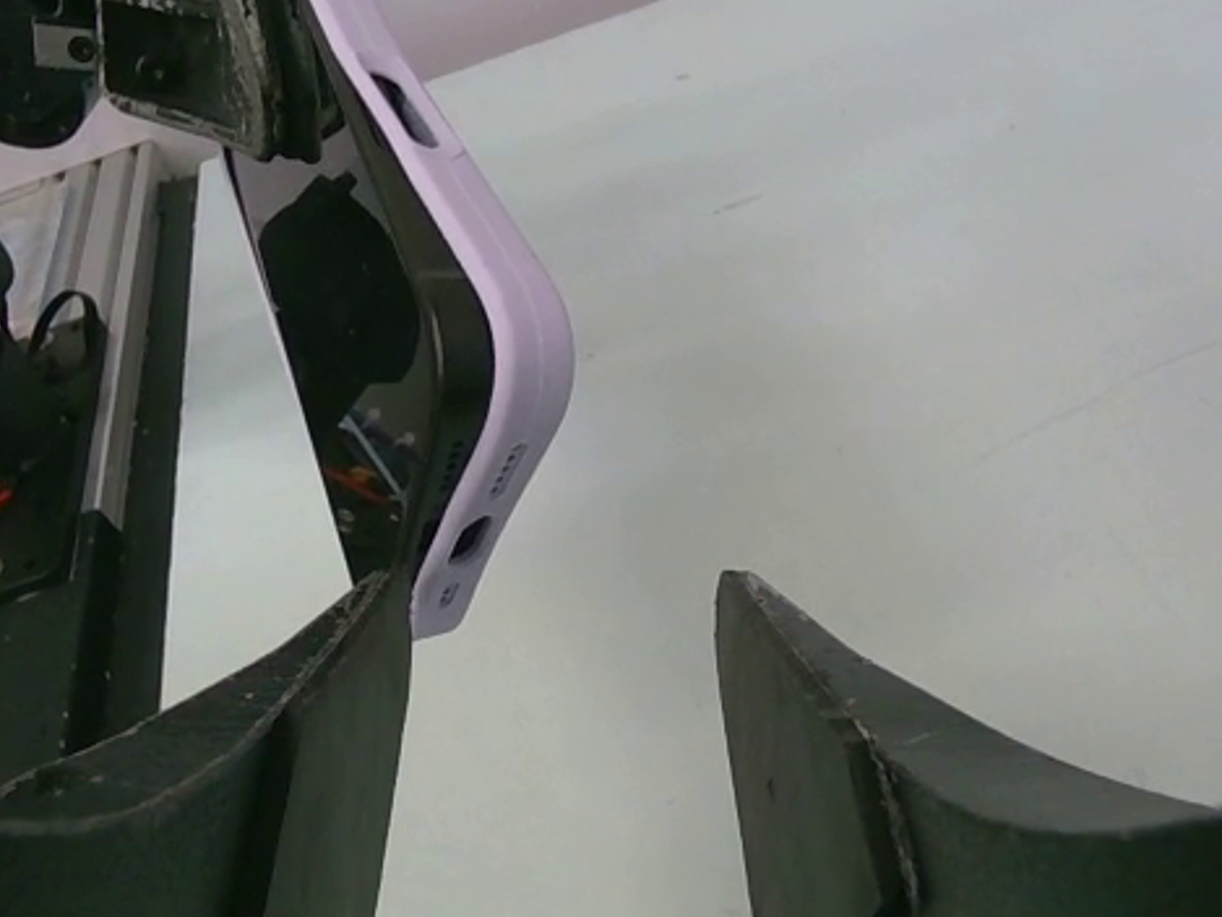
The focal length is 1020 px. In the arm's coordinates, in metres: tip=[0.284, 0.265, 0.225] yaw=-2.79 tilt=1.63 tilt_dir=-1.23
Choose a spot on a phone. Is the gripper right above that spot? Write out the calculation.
Phone: pixel (428, 339)
Spot straight below the gripper: (560, 590)
Error right in the picture ≈ -0.008 m
Error up in the picture ≈ 0.010 m
Picture right, in the arm's axes = (cos(yaw), sin(yaw)) = (cos(-2.79), sin(-2.79)) = (-0.939, -0.344)
Picture up, in the arm's axes = (-sin(yaw), cos(yaw)) = (0.344, -0.939)
Move = error right · picture right + error up · picture up = -0.008 · (-0.939, -0.344) + 0.010 · (0.344, -0.939) = (0.011, -0.007) m
New position = tip + move = (0.284, 0.265) + (0.011, -0.007) = (0.295, 0.258) m
Distance to move = √(0.011² + (-0.007)²) = 0.013 m
Lined up (within 0.02 m)? 0.013 < 0.02, so yes
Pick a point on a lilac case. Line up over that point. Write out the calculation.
Lilac case: pixel (519, 298)
Spot straight below the gripper: (560, 590)
Error right in the picture ≈ 0.005 m (measured in the arm's xy plane; from this camera angle, the point appears left of the landing spot)
Error up in the picture ≈ 0.011 m
Picture right, in the arm's axes = (cos(yaw), sin(yaw)) = (cos(-2.79), sin(-2.79)) = (-0.939, -0.344)
Picture up, in the arm's axes = (-sin(yaw), cos(yaw)) = (0.344, -0.939)
Move = error right · picture right + error up · picture up = 0.005 · (-0.939, -0.344) + 0.011 · (0.344, -0.939) = (-0.001, -0.012) m
New position = tip + move = (0.284, 0.265) + (-0.001, -0.012) = (0.283, 0.253) m
Distance to move = √((-0.001)² + (-0.012)²) = 0.012 m
Already lined up (within 0.02 m)? 0.012 < 0.02, so yes
